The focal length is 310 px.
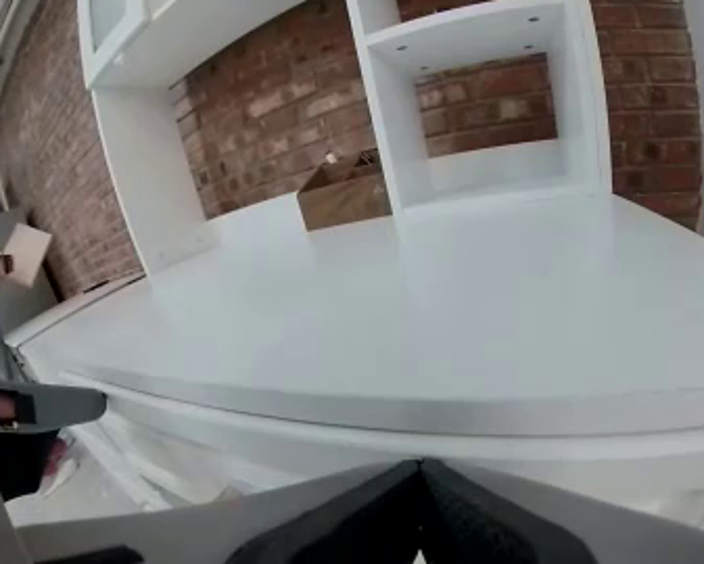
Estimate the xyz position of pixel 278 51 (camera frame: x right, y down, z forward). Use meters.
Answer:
(-0.208, -0.587, 0.731)

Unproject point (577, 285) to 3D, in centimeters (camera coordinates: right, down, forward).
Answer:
(10.8, 0.0, 12.7)

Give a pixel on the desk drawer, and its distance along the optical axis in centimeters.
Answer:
(646, 458), 7.0 centimeters

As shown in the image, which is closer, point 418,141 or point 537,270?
point 537,270

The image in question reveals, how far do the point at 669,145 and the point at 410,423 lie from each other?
77.9 centimetres

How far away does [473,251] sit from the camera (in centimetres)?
21.0

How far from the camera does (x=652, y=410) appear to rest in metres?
0.060

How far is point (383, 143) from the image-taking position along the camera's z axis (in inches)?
16.33

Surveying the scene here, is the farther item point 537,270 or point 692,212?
point 692,212

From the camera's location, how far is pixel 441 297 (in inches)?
6.03

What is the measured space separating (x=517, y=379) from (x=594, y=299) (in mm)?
60

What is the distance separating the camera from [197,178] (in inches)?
39.75

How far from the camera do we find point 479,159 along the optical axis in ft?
1.853

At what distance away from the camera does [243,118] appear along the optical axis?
2.790ft

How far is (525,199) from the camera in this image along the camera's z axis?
355mm

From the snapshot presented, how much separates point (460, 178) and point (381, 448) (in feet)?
1.940

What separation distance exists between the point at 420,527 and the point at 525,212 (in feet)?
1.017

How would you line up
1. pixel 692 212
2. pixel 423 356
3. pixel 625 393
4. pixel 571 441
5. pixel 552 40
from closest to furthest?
pixel 625 393 < pixel 571 441 < pixel 423 356 < pixel 552 40 < pixel 692 212
